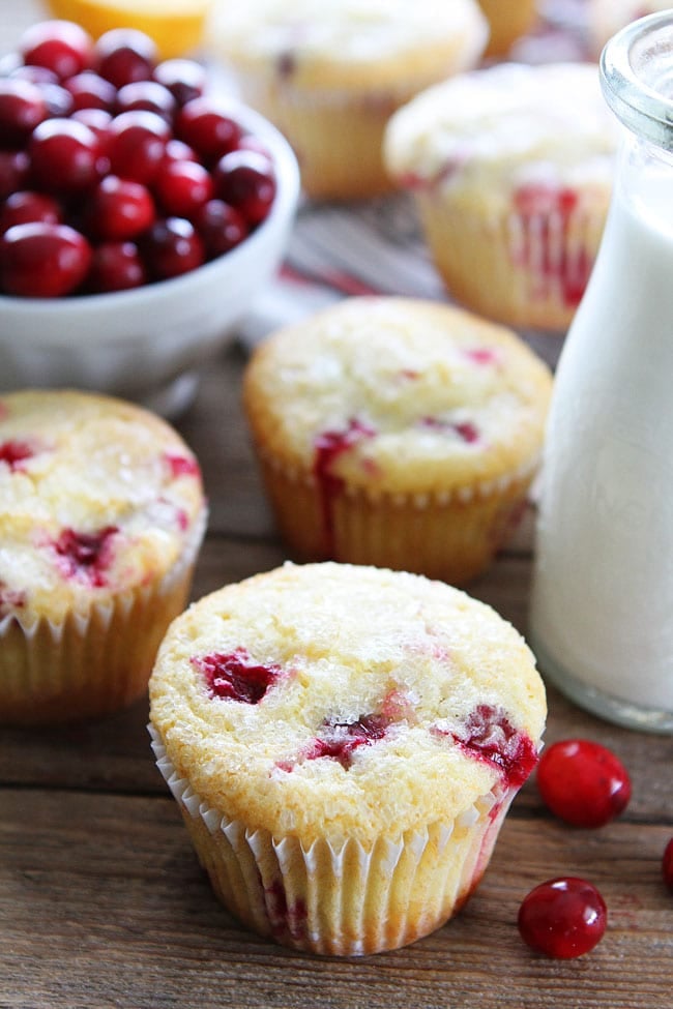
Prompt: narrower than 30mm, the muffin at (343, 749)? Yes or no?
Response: no

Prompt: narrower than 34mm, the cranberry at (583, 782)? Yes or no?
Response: yes

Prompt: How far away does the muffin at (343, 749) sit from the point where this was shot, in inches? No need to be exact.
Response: 13

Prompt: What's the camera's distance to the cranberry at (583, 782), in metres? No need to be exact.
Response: 0.36

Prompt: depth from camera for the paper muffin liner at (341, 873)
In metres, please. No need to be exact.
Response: 0.32

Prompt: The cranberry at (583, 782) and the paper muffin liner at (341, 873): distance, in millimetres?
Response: 63

